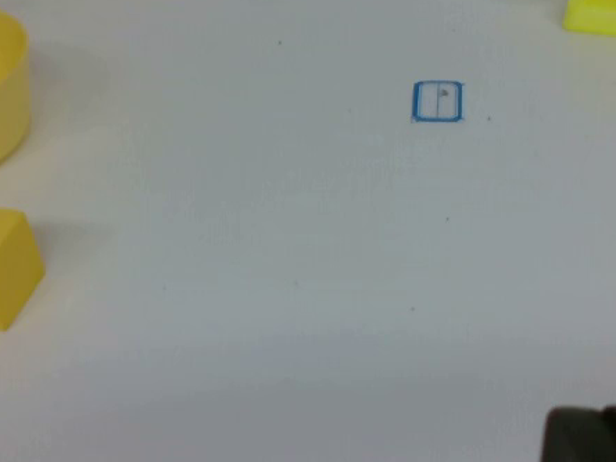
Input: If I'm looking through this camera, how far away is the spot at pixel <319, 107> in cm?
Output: 47.8
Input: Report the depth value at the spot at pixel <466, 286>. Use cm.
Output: 36.7
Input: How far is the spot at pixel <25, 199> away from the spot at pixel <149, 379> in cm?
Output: 14.2
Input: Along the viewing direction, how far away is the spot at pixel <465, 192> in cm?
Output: 41.6
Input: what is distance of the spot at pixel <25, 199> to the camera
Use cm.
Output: 42.4
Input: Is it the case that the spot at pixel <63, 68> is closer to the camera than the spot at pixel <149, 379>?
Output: No.
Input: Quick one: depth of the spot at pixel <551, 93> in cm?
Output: 47.9
